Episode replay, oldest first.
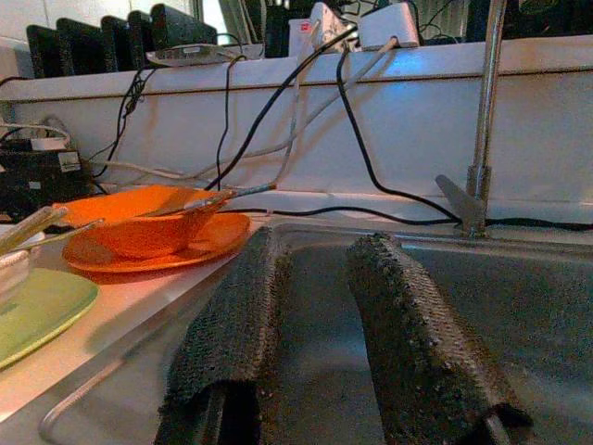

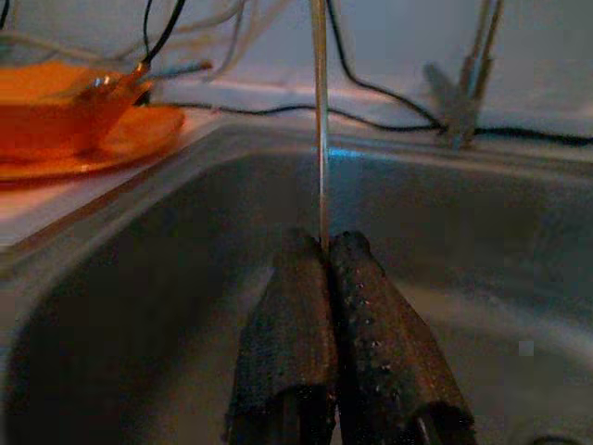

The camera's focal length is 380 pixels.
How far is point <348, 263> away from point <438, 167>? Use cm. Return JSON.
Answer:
{"value_cm": 32}
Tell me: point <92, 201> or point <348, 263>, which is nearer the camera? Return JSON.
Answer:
{"value": "point <348, 263>"}
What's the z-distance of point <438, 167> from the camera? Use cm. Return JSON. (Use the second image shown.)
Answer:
{"value_cm": 36}
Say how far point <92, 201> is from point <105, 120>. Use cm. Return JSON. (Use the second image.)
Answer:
{"value_cm": 9}
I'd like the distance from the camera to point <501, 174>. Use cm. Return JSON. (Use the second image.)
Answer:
{"value_cm": 35}
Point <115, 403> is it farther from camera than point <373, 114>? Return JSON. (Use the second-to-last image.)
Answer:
{"value": false}
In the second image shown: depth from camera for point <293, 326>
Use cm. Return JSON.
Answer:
{"value_cm": 6}
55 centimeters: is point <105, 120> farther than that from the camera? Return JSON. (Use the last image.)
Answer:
{"value": false}
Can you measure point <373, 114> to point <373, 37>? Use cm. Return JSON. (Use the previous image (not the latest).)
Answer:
{"value_cm": 10}
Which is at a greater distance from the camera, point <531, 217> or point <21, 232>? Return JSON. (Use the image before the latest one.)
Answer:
{"value": "point <531, 217>"}
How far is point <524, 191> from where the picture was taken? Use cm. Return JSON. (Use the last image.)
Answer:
{"value_cm": 35}
